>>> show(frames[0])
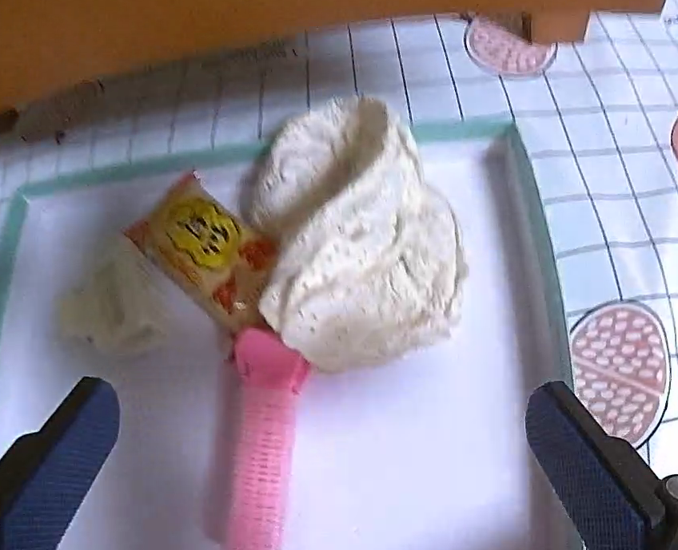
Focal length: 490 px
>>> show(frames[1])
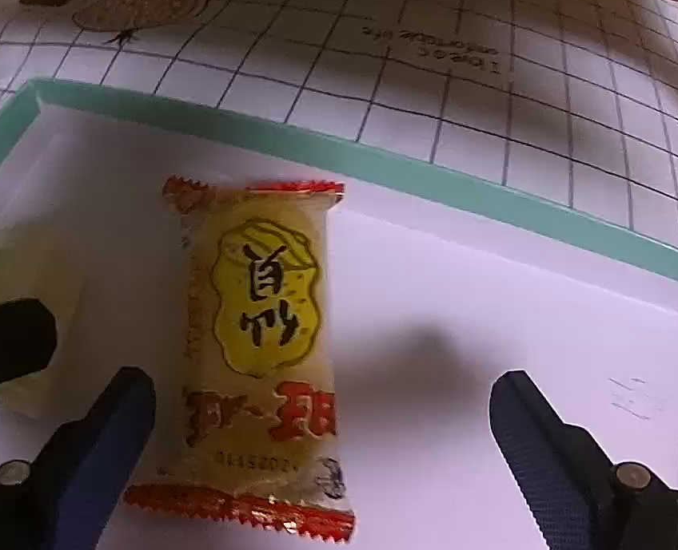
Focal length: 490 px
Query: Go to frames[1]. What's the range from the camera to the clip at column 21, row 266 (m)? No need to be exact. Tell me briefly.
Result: 0.12 m or so.
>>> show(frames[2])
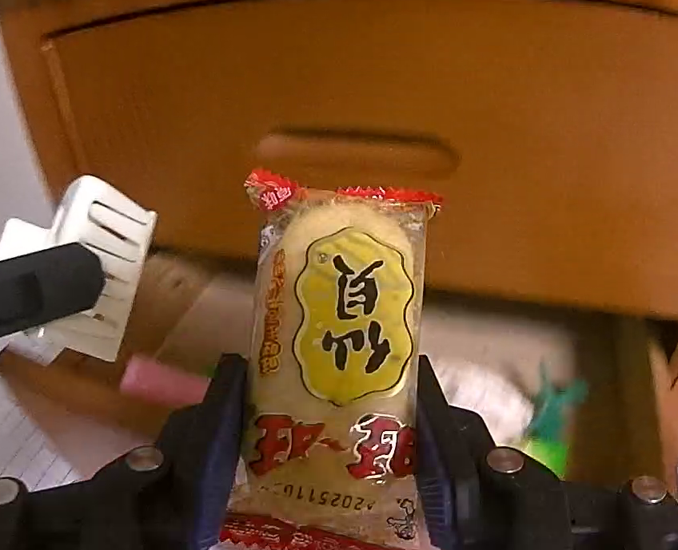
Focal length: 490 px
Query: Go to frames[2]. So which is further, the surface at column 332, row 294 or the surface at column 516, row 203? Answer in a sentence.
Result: The surface at column 516, row 203 is farther.
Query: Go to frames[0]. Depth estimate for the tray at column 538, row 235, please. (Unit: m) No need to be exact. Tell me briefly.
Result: 0.20 m from the camera.
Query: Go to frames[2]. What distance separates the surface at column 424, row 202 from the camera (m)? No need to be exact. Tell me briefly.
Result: Around 0.12 m.
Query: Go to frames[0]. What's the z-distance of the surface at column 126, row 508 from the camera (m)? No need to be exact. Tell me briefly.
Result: About 0.20 m from the camera.
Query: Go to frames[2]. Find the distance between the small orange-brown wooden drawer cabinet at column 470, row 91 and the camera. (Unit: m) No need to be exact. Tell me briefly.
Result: Estimated at 0.18 m.
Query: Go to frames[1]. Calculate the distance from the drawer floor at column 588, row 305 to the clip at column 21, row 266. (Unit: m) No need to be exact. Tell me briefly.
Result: Estimated: 0.18 m.
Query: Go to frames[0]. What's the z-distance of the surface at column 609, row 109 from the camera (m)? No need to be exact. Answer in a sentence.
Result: I'd say 0.25 m.
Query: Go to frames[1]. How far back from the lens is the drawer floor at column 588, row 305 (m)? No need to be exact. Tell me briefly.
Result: Roughly 0.15 m from the viewpoint.
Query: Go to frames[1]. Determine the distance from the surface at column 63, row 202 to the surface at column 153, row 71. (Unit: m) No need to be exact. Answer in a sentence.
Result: They're about 0.07 m apart.
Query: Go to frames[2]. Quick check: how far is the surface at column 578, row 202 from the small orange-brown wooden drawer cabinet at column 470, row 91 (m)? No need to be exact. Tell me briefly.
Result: Looks like 0.07 m.
